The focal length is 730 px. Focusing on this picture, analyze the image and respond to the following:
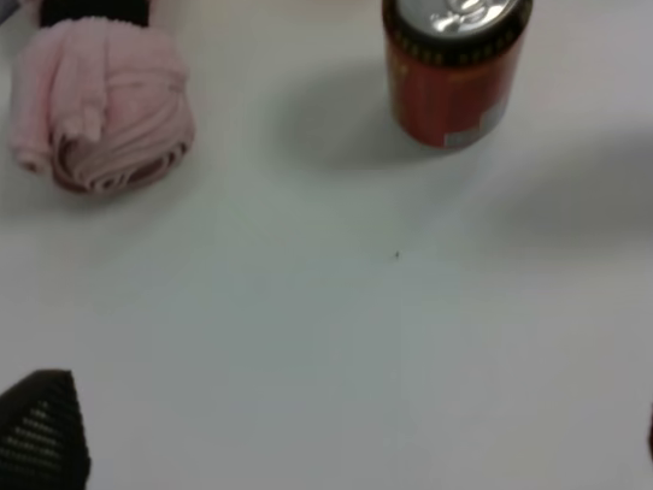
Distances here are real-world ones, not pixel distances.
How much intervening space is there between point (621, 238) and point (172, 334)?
0.805ft

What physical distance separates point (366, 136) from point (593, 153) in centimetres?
12.3

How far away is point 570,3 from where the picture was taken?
428 mm

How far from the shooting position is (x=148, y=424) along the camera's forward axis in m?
0.398

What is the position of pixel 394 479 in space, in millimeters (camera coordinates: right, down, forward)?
(34, 117, 372)

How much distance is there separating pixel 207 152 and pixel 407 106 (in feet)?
0.424

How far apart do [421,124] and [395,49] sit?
66 millimetres

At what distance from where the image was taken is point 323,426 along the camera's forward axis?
384 mm

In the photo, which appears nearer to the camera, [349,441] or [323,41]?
[349,441]

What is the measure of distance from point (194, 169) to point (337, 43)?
4.55 inches

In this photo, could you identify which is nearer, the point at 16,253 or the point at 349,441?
the point at 349,441

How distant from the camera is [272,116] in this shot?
1.433ft

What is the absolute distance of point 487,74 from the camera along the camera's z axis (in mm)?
328

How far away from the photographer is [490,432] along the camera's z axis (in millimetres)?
371

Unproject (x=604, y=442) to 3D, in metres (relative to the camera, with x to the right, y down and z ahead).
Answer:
(0.133, 0.095, 0.363)

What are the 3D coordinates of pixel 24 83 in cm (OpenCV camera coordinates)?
(-15.4, -8.2, 36.9)

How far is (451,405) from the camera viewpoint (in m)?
0.377

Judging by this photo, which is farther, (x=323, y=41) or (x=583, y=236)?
(x=323, y=41)

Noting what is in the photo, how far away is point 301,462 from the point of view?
1.249ft

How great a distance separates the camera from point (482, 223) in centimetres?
40.1

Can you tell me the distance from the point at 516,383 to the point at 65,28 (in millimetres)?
296
